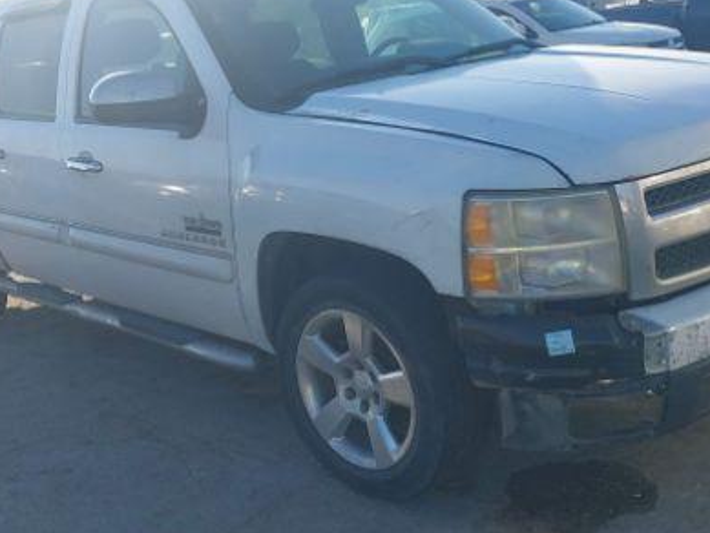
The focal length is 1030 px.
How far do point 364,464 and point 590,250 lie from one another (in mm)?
1235

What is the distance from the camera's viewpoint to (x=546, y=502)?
362 cm

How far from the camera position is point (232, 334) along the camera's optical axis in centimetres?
424

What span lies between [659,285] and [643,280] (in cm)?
8

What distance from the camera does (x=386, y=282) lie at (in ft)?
11.4

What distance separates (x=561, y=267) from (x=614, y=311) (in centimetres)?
21

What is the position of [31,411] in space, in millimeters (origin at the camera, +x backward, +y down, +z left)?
(-5083, 722, 1608)

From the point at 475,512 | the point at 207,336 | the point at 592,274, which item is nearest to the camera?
the point at 592,274

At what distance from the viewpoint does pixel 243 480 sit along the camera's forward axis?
4.05m

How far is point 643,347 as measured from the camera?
2.96m

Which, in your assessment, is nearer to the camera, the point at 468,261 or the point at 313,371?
the point at 468,261

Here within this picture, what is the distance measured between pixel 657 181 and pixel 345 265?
1104 mm

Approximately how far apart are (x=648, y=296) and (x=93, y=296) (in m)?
2.99

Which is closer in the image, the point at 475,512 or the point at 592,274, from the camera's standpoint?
the point at 592,274

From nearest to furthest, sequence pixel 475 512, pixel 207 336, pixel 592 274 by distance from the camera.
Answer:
pixel 592 274 → pixel 475 512 → pixel 207 336

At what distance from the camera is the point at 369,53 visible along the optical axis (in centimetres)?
431

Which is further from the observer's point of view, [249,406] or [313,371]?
[249,406]

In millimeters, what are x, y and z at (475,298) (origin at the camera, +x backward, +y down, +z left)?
(-3105, 96, -361)

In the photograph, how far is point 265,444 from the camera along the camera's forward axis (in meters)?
4.36

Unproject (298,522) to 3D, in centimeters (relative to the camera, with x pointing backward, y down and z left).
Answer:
(-367, 92, 20)

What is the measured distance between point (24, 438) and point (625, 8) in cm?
1891

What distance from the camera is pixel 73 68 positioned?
4775 mm

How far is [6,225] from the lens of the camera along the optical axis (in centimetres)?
548
